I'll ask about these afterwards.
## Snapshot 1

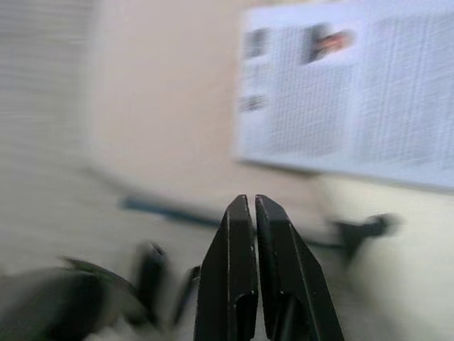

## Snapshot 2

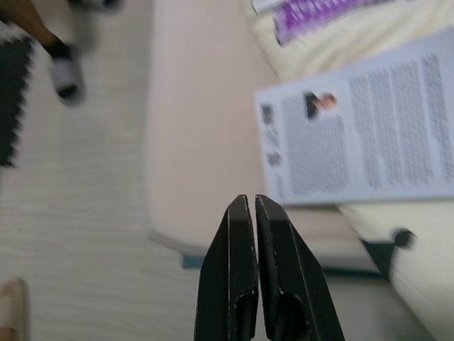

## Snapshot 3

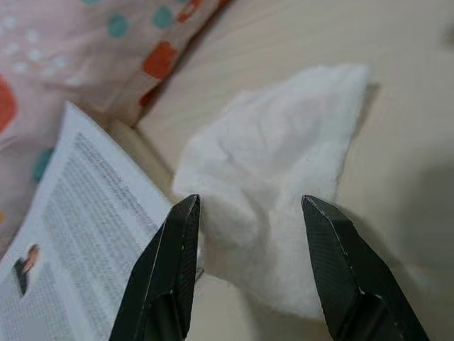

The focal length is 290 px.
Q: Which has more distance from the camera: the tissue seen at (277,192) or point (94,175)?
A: Point (94,175).
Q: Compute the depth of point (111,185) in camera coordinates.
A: 17.5 centimetres.
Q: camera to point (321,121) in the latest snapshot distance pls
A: 12.2 centimetres.
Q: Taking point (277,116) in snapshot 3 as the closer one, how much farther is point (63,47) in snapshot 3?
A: 6.0 centimetres.
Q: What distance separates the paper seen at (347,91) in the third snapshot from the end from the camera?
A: 22.4 centimetres.
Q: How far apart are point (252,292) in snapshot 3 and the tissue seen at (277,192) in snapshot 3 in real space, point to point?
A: 3.9 centimetres.
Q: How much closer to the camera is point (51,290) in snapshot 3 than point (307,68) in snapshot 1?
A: 5.3 centimetres.
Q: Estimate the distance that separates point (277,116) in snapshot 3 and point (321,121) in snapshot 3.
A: 1.9 centimetres.
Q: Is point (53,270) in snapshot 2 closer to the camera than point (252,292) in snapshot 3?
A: No.
